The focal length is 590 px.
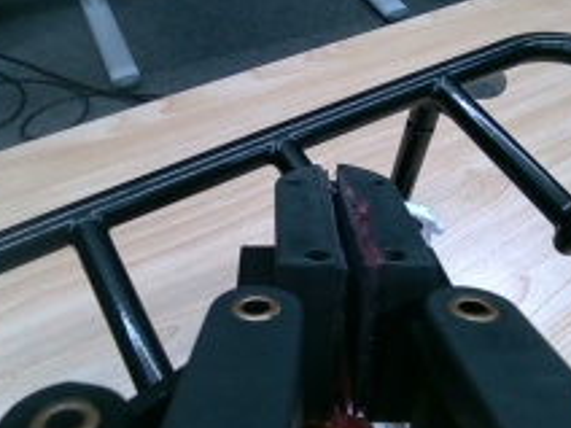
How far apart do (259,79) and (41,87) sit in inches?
43.42

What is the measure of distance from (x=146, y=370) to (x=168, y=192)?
47 millimetres

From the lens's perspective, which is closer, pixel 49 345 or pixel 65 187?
pixel 49 345

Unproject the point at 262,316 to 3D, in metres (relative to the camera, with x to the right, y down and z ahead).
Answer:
(-0.003, 0.012, 0.070)

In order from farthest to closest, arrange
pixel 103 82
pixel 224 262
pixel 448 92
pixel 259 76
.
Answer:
pixel 103 82, pixel 259 76, pixel 224 262, pixel 448 92

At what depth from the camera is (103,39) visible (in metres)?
1.401

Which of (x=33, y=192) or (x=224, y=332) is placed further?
(x=33, y=192)

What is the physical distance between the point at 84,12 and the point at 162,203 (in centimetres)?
155.6

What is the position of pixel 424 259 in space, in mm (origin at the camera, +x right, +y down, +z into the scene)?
(19, 6, 80)

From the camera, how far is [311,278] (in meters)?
0.079

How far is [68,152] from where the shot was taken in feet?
1.255

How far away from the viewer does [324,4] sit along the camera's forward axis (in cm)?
156.7

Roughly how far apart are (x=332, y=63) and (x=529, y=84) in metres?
0.146

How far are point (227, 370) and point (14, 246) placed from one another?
68mm

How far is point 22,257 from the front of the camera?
111mm

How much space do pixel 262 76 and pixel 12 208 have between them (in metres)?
0.197

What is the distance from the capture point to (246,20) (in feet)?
4.970

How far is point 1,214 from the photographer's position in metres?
0.350

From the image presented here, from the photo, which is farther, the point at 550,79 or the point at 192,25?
the point at 192,25

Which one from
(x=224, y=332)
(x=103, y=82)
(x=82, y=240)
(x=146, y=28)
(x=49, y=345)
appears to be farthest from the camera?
(x=146, y=28)

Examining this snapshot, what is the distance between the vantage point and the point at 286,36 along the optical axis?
4.836 ft

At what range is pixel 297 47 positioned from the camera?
1.448 m

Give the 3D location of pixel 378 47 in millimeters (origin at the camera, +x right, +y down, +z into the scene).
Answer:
(73, -132, 456)
